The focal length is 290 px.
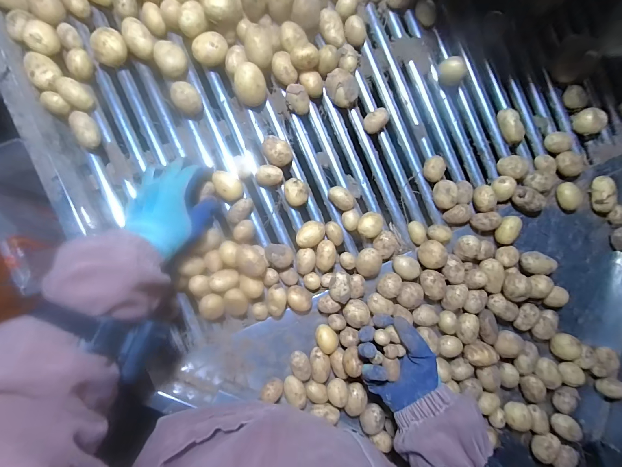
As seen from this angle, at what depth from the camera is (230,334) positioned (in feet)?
1.54

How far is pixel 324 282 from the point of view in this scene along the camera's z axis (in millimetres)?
453

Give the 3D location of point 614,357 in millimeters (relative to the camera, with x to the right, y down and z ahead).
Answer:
(492, 202, 478)

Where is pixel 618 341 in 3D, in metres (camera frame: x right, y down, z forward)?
(0.528, 0.185, 0.505)

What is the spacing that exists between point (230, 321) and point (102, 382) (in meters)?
0.20

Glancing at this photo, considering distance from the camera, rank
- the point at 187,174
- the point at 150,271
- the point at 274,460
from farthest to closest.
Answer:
the point at 187,174, the point at 150,271, the point at 274,460

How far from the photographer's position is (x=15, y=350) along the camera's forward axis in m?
0.25

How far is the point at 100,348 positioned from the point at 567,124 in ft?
2.43

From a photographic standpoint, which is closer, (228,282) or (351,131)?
(228,282)

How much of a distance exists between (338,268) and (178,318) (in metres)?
0.26

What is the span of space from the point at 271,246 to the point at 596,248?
552 millimetres

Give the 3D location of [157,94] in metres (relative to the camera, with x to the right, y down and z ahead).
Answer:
(-0.237, -0.216, 0.455)

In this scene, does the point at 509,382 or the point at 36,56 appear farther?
the point at 509,382

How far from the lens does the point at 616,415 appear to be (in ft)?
1.57

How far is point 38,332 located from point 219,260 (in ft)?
0.69

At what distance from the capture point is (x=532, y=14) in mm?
482

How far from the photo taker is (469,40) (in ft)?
1.61

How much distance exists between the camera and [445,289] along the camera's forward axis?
0.47 meters

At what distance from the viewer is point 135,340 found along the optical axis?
325 mm

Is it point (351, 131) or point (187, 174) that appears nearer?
point (187, 174)

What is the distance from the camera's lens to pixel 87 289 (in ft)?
0.93

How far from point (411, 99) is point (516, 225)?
26.5 cm

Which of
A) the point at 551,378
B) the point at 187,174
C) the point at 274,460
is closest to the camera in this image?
the point at 274,460
